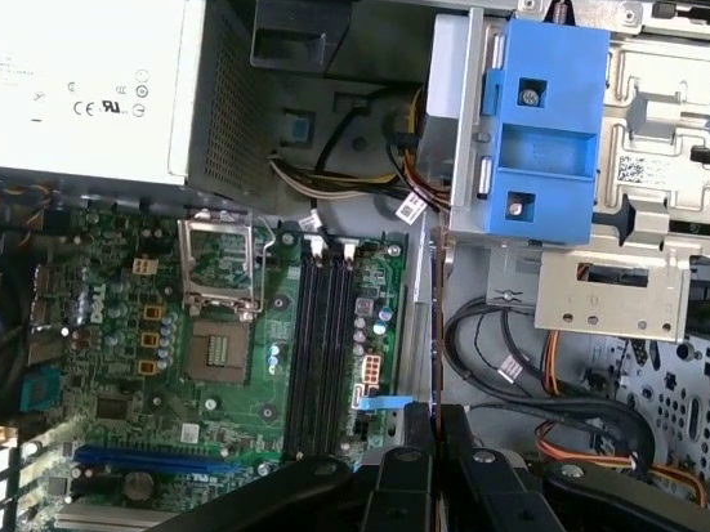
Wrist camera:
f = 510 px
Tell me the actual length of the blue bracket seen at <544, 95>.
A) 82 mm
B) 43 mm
A
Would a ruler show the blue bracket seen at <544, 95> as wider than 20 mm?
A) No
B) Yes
B
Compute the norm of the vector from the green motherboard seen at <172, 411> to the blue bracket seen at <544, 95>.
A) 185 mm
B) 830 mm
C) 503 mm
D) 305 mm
D
